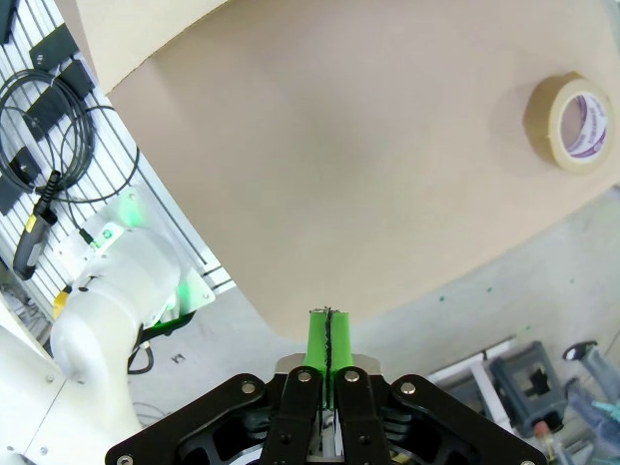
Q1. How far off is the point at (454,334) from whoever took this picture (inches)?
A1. 63.6 inches

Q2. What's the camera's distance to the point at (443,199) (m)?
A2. 0.395 meters

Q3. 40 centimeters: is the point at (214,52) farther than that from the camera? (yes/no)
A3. no

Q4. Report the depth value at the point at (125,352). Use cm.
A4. 39.2 centimeters

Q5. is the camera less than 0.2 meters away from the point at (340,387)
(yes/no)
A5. yes

